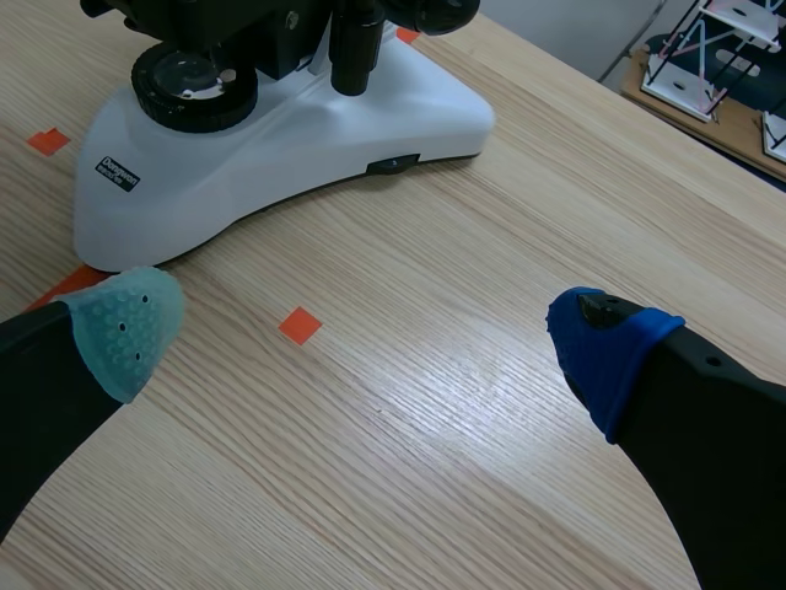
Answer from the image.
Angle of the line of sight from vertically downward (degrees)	29
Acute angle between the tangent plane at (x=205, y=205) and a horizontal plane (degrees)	83
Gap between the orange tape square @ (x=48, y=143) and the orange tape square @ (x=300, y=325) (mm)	194
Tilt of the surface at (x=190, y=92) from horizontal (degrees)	2
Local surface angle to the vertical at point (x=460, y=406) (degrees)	90
